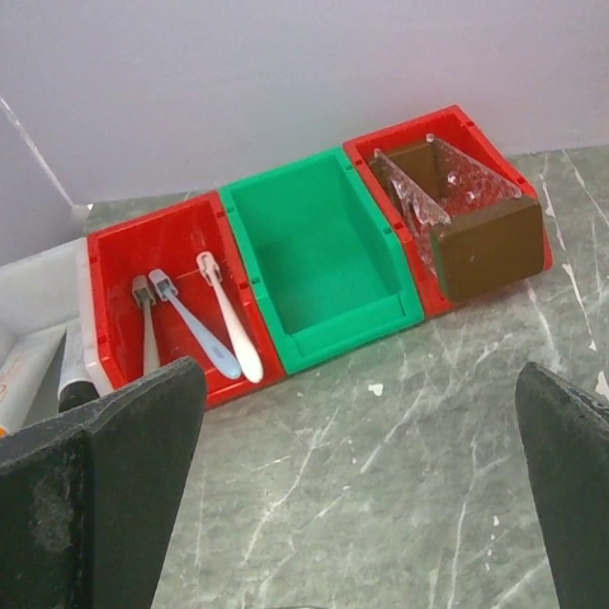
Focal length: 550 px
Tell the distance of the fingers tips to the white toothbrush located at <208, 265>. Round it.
Approximately 40 centimetres.
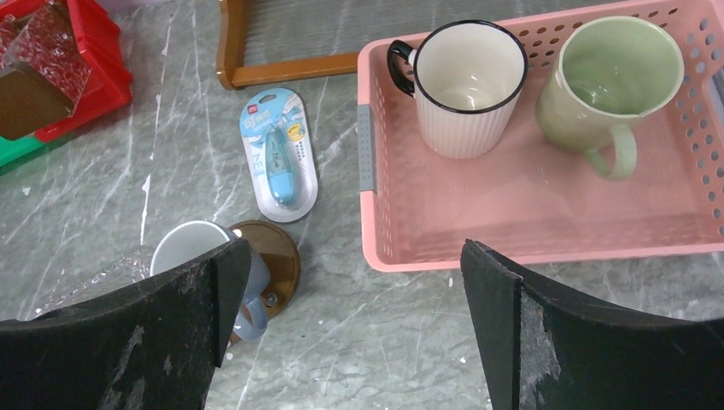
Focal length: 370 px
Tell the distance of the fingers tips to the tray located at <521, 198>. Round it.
Approximately 25 centimetres.
